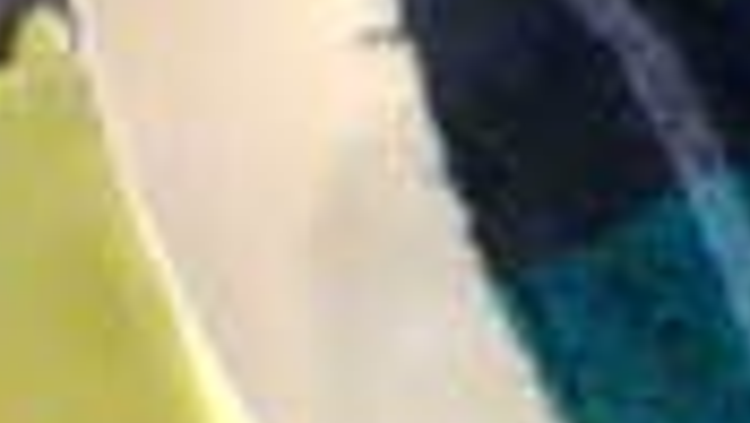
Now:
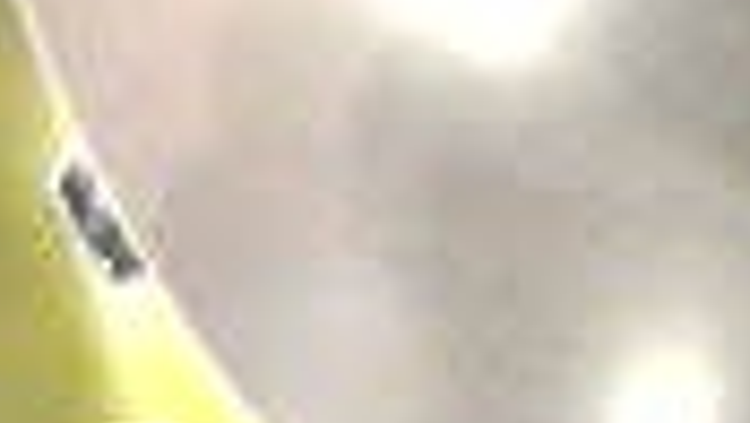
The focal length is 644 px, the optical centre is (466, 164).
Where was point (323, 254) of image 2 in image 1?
out of view
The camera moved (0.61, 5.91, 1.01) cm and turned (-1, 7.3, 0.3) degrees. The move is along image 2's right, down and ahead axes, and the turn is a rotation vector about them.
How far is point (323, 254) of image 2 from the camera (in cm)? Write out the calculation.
Same point in image 1: out of view, so can't triangulate
Depth by eye ≈ 10.6 cm
